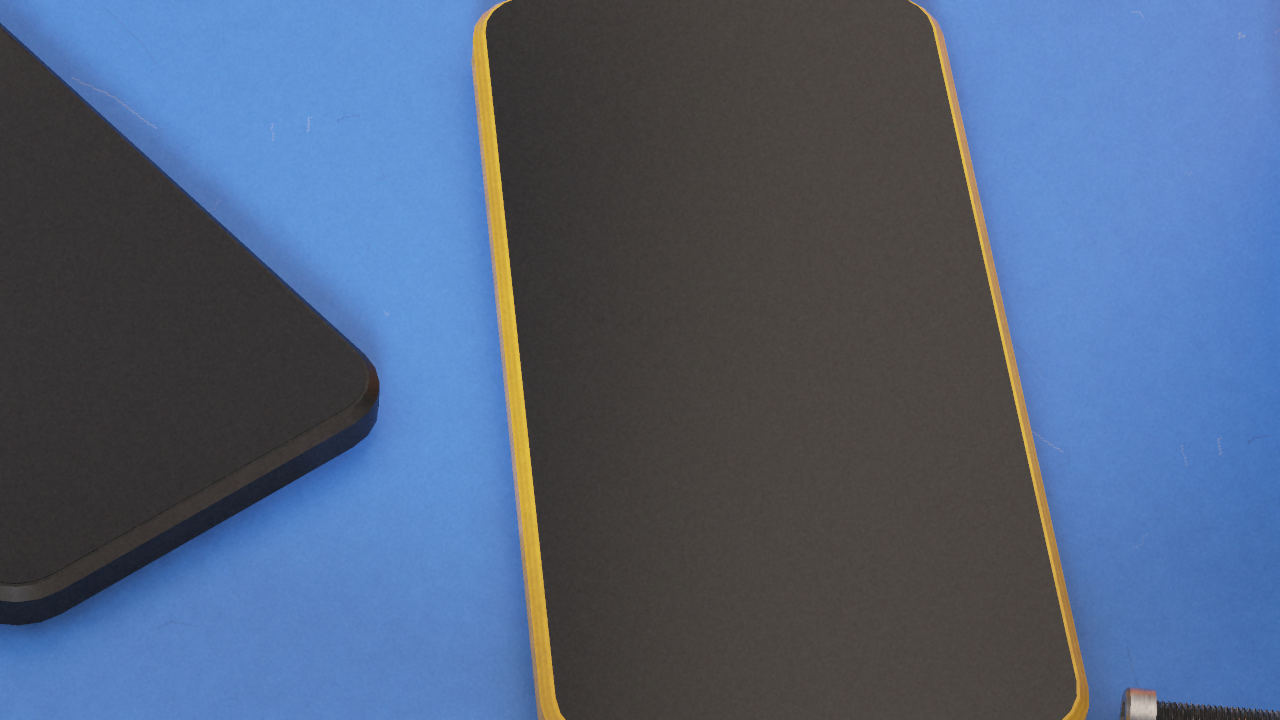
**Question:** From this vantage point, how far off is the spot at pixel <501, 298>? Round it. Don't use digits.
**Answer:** sixty-two centimetres

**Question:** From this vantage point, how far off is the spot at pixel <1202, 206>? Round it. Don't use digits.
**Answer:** sixty-five centimetres

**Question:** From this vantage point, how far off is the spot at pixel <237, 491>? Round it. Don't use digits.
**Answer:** fifty-nine centimetres

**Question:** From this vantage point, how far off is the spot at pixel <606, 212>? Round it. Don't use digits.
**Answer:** sixty-three centimetres

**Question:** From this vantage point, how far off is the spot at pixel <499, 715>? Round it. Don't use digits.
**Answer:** fifty-seven centimetres

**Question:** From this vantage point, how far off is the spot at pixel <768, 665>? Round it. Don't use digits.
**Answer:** fifty-seven centimetres

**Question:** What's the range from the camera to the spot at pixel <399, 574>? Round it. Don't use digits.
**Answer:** fifty-nine centimetres

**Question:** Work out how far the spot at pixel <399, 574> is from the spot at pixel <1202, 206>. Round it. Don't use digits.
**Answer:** fifteen centimetres

